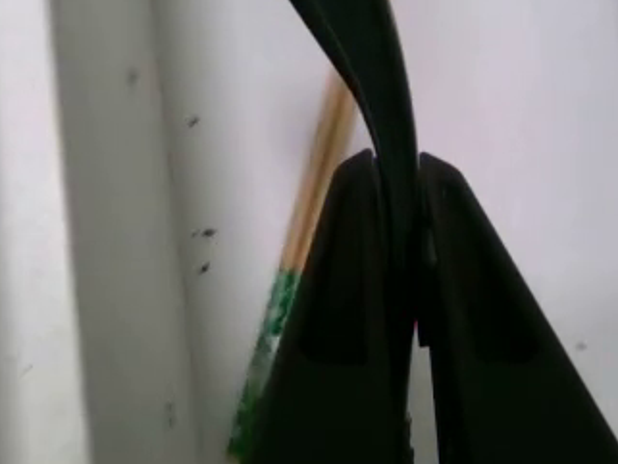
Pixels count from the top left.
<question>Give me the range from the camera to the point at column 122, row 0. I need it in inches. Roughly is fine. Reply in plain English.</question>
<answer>The point at column 122, row 0 has a depth from the camera of 8 in.</answer>
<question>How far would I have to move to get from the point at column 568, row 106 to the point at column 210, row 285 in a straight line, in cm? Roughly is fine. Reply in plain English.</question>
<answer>The distance separating the point at column 568, row 106 and the point at column 210, row 285 is roughly 17 cm.</answer>
